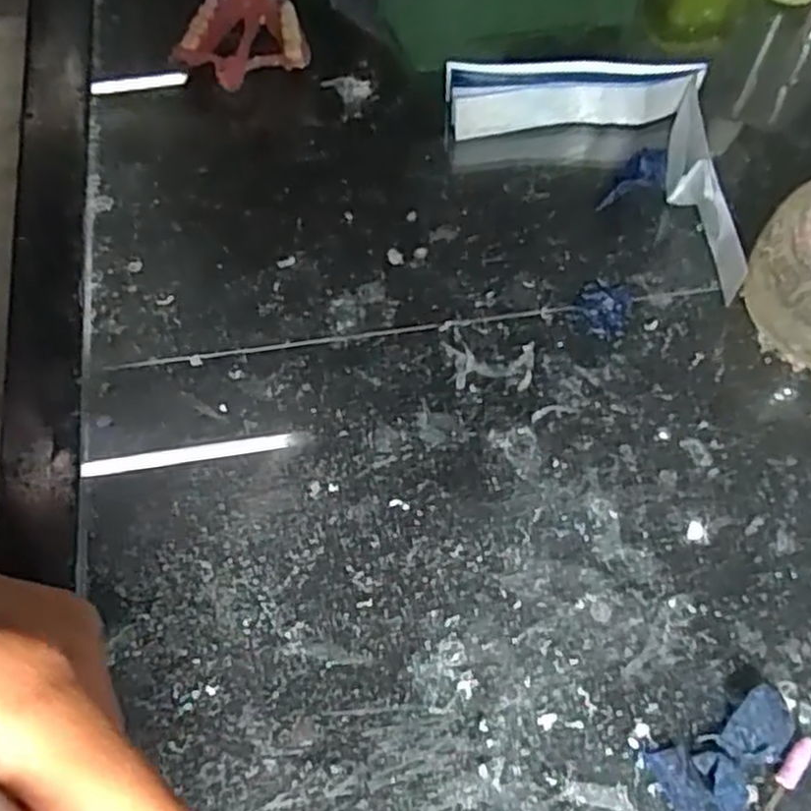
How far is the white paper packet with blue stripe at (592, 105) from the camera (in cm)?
36.1
